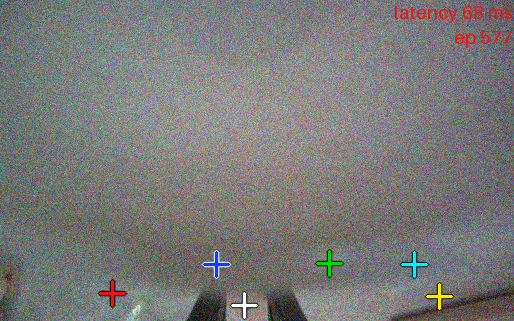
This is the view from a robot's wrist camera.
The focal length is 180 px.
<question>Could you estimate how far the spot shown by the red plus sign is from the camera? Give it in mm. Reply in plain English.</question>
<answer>I'd estimate 116 millimetres.</answer>
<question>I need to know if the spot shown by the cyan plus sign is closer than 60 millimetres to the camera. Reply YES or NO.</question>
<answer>NO</answer>
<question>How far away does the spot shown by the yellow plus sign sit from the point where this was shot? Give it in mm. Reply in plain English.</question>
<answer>Close to 118 millimetres.</answer>
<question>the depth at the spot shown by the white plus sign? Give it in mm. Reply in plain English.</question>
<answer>The camera is 115 millimetres from the spot shown by the white plus sign.</answer>
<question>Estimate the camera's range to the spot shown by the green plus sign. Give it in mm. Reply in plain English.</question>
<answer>Depth: 106 millimetres.</answer>
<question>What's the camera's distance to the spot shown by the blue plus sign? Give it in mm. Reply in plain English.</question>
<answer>It's roughly 105 millimetres from the lens.</answer>
